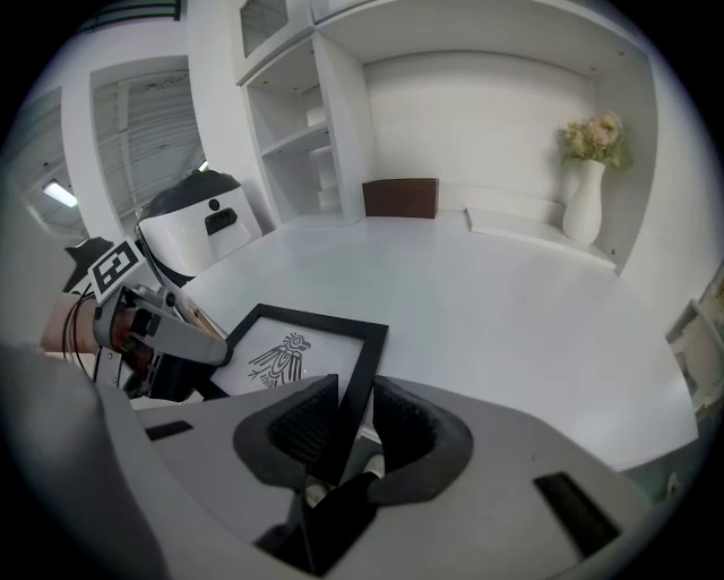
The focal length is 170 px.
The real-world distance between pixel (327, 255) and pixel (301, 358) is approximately 8.4 in.
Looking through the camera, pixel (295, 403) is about 2.7 in away.
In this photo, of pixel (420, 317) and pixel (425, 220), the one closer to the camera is pixel (420, 317).
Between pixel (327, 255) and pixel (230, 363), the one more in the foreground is pixel (230, 363).
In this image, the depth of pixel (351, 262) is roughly 10.7 in.
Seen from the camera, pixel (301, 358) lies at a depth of 5.2 in.
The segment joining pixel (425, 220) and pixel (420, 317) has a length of 13.3 in.
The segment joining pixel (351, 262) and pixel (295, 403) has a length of 9.0 in.
